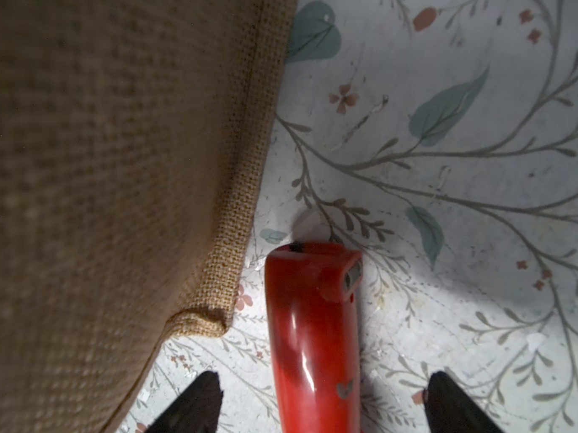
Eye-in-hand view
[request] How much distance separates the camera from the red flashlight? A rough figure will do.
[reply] 10 cm.
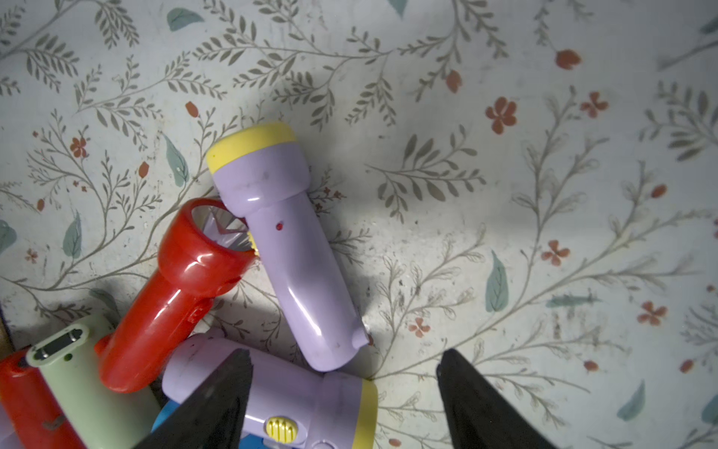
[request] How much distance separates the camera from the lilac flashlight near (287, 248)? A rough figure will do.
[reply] 12 cm.
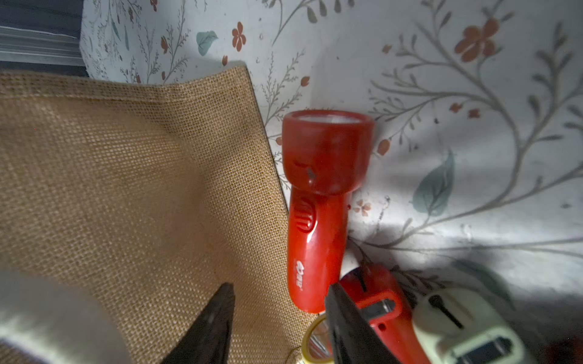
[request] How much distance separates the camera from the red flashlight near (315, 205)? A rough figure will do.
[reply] 11 cm.
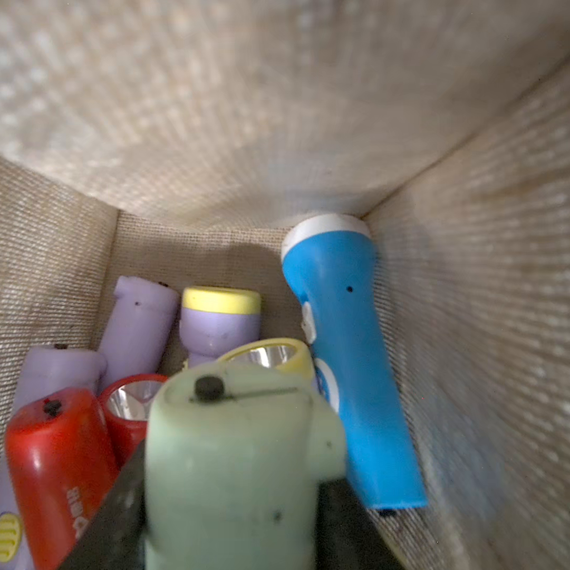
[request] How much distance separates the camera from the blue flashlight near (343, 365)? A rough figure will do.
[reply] 13 cm.
